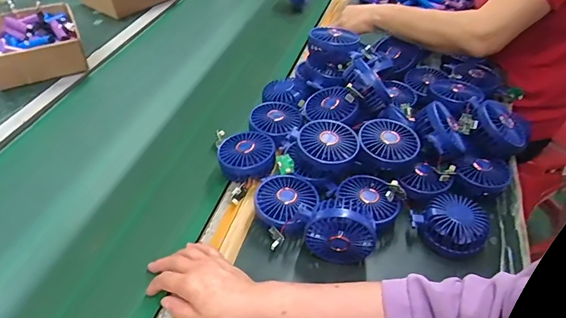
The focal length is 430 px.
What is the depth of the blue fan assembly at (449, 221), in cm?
60.4
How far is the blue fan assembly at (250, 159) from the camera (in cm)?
67.2
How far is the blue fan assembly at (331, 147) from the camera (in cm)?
63.1
